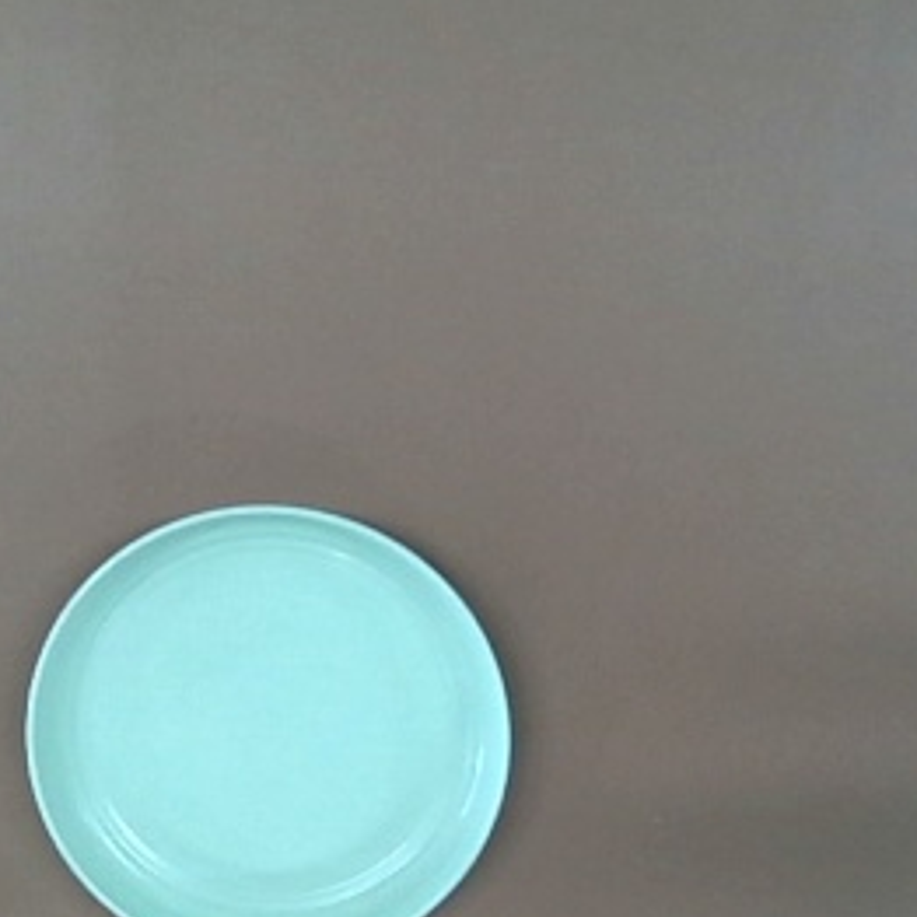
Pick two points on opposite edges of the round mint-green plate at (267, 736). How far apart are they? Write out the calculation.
Physical size: about 19.8 cm
Edges: (29, 738), (509, 738)
Size in the image = 509 - 29 = 480 px
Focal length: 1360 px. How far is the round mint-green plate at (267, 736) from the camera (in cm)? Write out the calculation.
Depth = focal length * physical size / size in the image = 1360 * 19.8 / 480 = 56.1 cm
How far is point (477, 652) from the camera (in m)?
0.548
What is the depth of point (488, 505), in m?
0.557
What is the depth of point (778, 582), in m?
0.561
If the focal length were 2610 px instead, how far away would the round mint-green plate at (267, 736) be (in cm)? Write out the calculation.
Depth = focal length * physical size / size in the image = 2610 * 19.8 / 480 = 107.7 cm
